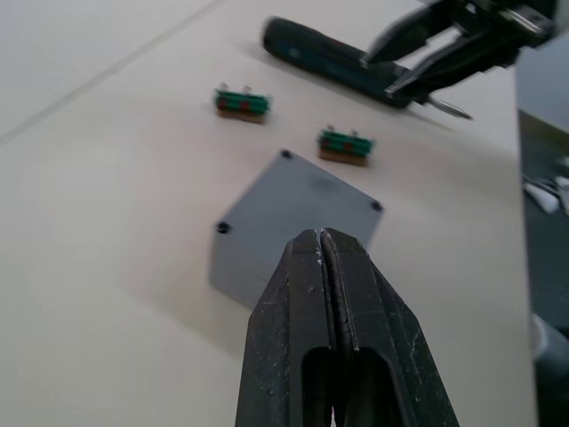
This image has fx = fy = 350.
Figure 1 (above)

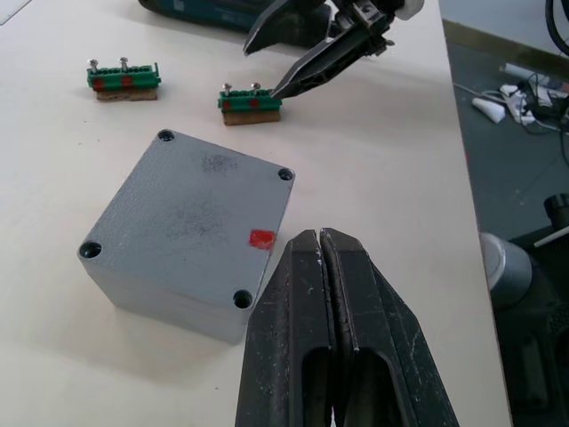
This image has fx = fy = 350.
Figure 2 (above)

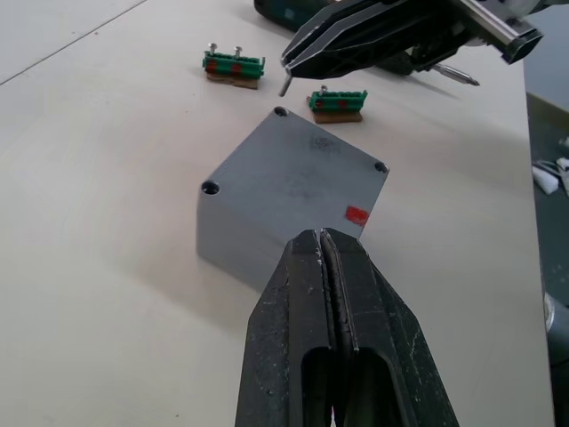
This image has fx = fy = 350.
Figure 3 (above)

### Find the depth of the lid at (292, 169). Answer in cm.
16.6cm

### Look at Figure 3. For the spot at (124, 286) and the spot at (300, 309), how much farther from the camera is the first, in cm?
10.5cm

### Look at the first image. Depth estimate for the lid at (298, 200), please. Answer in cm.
18.9cm

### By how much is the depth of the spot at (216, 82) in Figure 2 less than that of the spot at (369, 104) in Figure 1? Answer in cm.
7.7cm

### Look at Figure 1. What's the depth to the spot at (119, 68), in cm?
29.6cm

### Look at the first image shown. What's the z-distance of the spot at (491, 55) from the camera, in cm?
22.4cm

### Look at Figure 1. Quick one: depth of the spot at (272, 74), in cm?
34.6cm

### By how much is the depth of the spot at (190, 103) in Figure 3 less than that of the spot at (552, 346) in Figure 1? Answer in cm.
10.7cm

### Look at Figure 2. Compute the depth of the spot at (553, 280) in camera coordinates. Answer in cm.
35.6cm

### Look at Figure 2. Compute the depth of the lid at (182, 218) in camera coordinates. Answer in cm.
14.6cm

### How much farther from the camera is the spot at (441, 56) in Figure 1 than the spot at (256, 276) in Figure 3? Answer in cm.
6.3cm

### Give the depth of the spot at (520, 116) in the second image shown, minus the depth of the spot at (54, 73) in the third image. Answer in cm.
129.1cm

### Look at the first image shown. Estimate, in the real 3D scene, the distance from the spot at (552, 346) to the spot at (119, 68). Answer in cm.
49.8cm

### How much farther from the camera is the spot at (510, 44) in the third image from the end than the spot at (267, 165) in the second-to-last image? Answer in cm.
4.6cm

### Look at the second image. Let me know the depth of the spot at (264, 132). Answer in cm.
25.3cm

